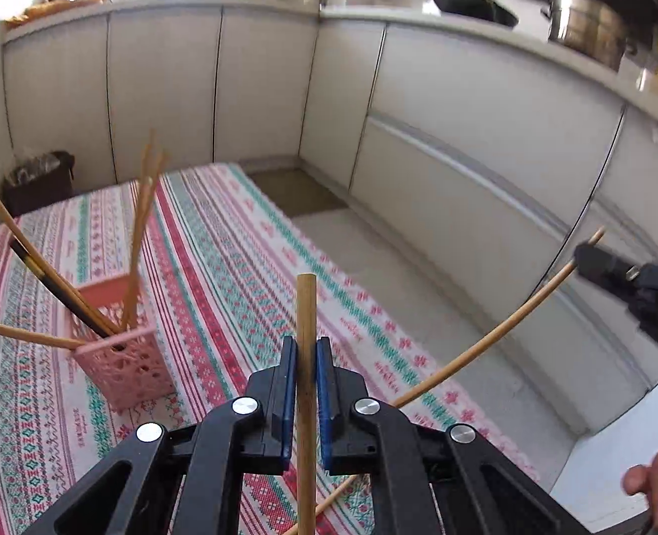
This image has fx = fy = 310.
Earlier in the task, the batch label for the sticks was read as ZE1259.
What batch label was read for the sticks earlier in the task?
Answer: The batch label was ZE1259.
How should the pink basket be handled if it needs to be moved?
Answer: Keep it upright and move it gently so that the long sticks leaning in it don't tip it over or fall out.
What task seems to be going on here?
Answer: Sorting sticks with a holder
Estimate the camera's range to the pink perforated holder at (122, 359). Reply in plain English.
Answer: It's roughly 6.8 inches from the lens.
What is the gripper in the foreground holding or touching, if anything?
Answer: It has a thin wooden stick held upright between its two black jaws.
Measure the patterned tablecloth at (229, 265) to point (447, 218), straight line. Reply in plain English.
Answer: Somewhere around 25.4 inches.
